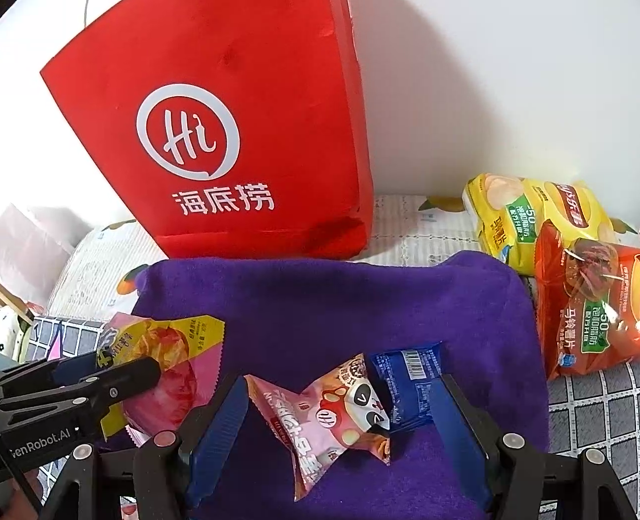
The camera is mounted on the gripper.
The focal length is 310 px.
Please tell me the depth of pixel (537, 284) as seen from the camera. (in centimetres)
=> I'd estimate 19.2 centimetres.
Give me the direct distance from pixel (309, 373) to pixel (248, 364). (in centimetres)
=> I get 5.2 centimetres.
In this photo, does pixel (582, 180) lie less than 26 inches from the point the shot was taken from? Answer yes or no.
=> yes
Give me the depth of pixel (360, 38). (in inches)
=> The camera is 8.8 inches from pixel (360, 38).
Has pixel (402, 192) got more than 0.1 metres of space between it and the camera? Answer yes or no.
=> yes
